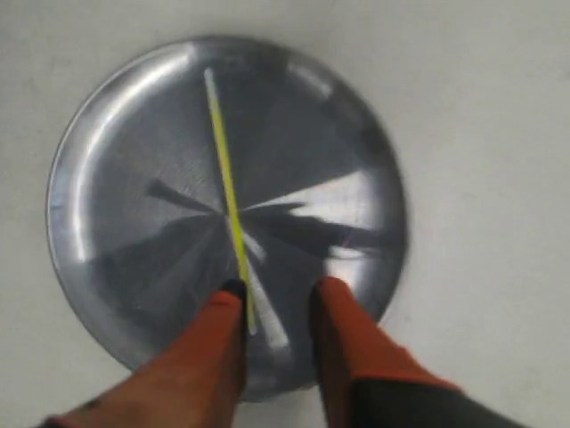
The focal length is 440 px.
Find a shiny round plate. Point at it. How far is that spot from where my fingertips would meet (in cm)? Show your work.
Where the fingertips would meet: pixel (281, 312), depth ≈ 12.0 cm
Shiny round plate: pixel (141, 247), depth ≈ 32.3 cm
Forward = object depth − fingertip depth = 32.3 − 12.0 = 20.3 cm
Right of the fingertips ≈ -10.3 cm
Down from the fingertips ≈ 0.6 cm
Distance = √(forward² + right² + down²) = √(20.3² + (-10.3)² + 0.6²) = 22.8 cm
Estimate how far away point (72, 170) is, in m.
0.322
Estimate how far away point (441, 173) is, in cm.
30.5
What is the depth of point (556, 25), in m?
0.306
